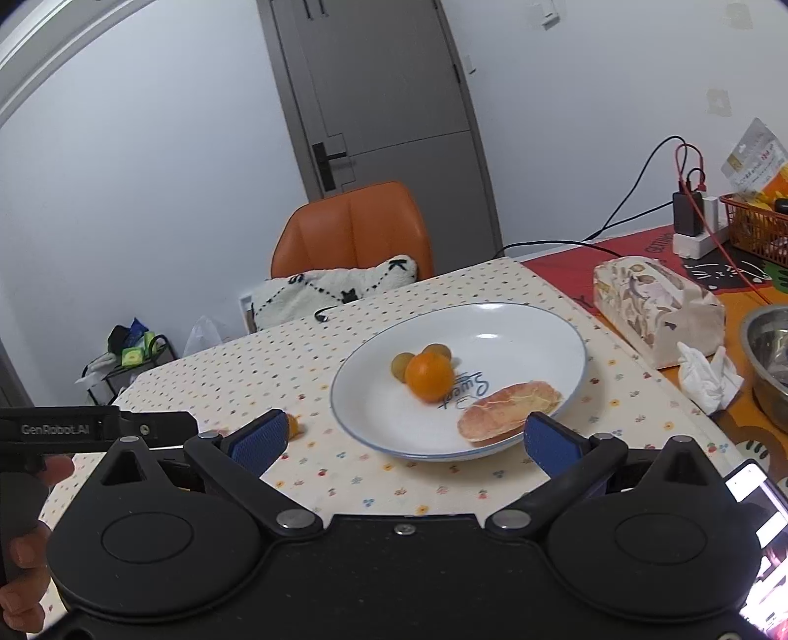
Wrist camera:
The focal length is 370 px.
Input: Which object, the tissue box seen at (655, 307) or the small orange fruit seen at (428, 372), has the smaller real-world dimensions?
(a) the tissue box (b) the small orange fruit
Output: (b) the small orange fruit
Input: Is the white plate seen at (502, 345) found to the left or right of the tissue box seen at (655, 307) in this wrist-cam image?
(a) left (b) right
Output: (a) left
Input: Relative to the small orange fruit seen at (428, 372), where is the white plate seen at (502, 345) along the camera's left/right, up/down and forward/back axes?
(a) left 7 cm, up 2 cm and forward 5 cm (b) right 7 cm, up 2 cm and forward 5 cm
Output: (b) right 7 cm, up 2 cm and forward 5 cm
